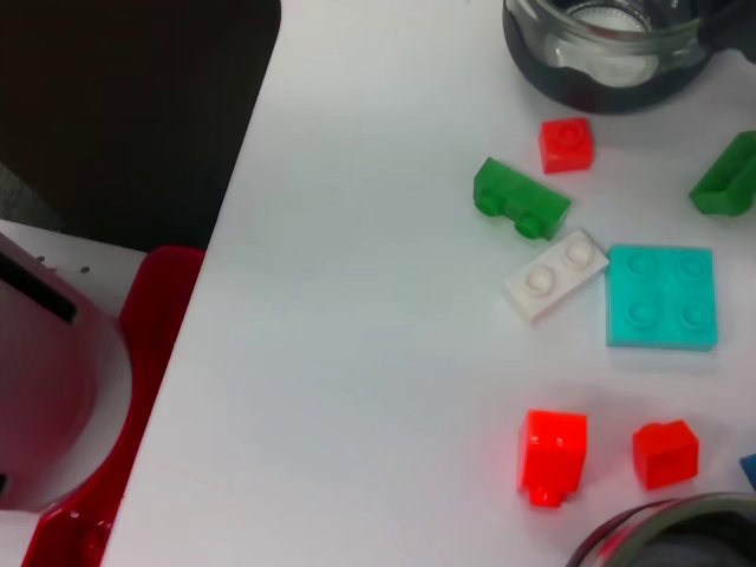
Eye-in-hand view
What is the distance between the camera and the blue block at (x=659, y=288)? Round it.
~9 inches.

